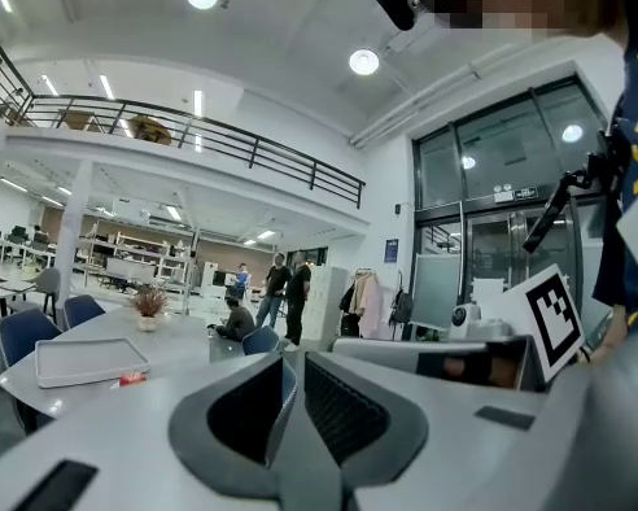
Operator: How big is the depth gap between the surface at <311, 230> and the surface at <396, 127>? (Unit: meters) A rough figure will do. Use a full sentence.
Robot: From the camera, the surface at <311, 230> is more distant than the surface at <396, 127> by 1.5 m.
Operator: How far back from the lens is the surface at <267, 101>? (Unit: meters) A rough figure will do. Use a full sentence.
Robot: Measured from the camera, the surface at <267, 101> is 3.5 m away.
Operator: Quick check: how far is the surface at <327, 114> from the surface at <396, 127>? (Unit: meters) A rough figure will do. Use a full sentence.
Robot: The actual distance between the surface at <327, 114> and the surface at <396, 127> is close to 1.5 m.
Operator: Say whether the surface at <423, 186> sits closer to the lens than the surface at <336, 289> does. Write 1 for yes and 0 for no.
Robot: 1
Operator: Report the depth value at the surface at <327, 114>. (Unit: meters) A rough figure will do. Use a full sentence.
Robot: From where the picture was taken, the surface at <327, 114> is about 4.0 m away.
